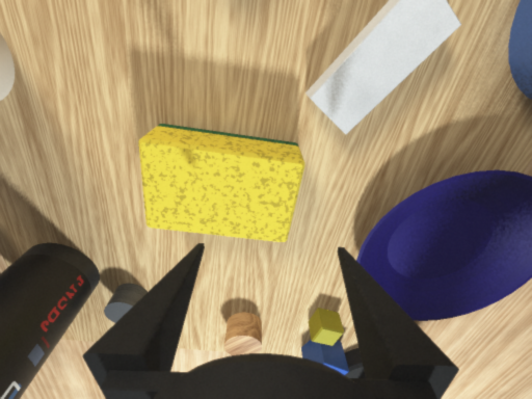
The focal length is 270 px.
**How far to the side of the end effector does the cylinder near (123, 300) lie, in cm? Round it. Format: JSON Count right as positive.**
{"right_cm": -13}

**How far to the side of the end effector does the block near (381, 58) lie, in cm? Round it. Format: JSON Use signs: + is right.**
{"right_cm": 6}

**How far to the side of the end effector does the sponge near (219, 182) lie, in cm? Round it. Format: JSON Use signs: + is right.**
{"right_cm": -3}

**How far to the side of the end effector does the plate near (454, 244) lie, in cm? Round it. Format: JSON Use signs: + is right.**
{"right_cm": 16}

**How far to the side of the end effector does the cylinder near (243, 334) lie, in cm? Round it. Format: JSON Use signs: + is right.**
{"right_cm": -3}

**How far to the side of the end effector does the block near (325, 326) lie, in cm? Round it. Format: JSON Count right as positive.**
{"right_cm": 5}

